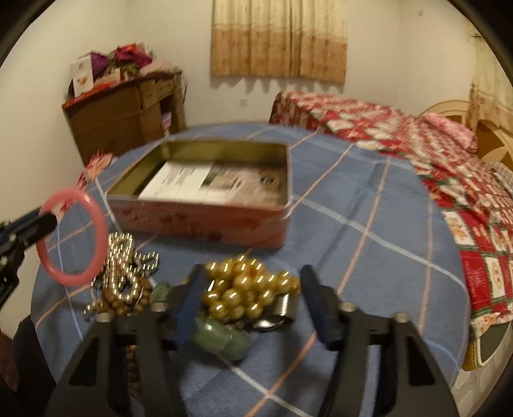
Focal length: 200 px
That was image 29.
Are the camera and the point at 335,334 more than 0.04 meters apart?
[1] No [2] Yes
[2] Yes
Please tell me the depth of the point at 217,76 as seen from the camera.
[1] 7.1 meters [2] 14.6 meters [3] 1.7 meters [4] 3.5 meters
[3] 1.7 meters
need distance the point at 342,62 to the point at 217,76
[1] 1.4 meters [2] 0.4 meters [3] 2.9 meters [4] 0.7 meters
[1] 1.4 meters
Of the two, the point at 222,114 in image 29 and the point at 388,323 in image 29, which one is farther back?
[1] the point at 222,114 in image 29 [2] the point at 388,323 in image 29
[1] the point at 222,114 in image 29
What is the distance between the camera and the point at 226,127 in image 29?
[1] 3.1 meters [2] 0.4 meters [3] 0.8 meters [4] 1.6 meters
[2] 0.4 meters
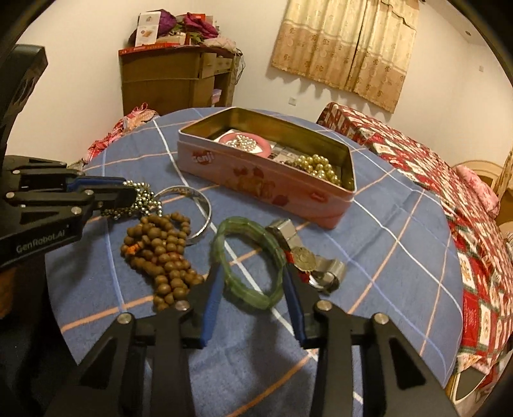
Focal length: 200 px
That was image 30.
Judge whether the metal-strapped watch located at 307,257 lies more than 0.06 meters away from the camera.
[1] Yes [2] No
[1] Yes
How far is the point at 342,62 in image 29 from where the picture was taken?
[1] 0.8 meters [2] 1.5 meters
[2] 1.5 meters
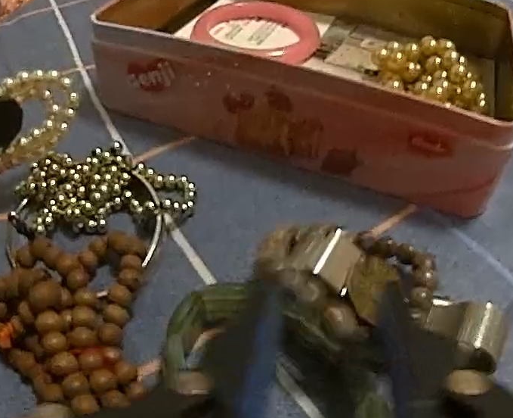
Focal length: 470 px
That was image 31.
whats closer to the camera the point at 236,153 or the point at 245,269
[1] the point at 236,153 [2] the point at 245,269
[2] the point at 245,269
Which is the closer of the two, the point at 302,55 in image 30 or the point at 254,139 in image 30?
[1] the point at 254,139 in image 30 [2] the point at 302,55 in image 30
[1] the point at 254,139 in image 30
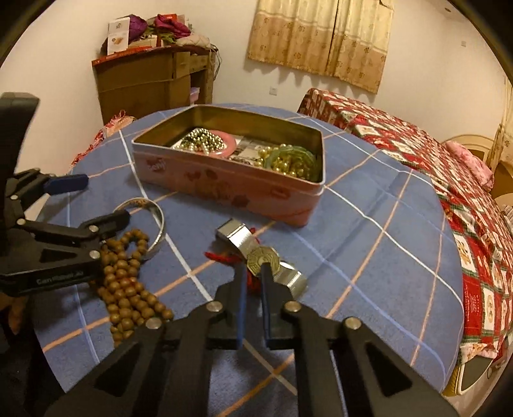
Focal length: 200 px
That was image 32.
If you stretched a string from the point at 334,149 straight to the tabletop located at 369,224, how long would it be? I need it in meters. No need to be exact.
0.2 meters
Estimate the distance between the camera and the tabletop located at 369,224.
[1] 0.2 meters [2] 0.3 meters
[1] 0.2 meters
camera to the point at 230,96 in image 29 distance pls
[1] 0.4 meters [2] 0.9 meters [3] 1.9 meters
[3] 1.9 meters
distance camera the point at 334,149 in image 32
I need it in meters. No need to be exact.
0.3 meters
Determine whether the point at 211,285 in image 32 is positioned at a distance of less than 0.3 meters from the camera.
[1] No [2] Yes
[2] Yes
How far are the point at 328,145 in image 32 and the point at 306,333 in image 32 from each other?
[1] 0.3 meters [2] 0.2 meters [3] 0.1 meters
[1] 0.3 meters
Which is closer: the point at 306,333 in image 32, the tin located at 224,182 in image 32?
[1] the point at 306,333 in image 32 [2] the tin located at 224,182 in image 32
[1] the point at 306,333 in image 32
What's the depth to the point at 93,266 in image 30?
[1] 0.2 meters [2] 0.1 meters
[2] 0.1 meters
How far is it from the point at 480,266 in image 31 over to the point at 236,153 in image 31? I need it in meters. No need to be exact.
0.1 meters
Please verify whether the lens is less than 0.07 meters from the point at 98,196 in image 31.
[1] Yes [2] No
[2] No
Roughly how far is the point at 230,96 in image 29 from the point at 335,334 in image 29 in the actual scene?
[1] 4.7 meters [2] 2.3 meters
[2] 2.3 meters
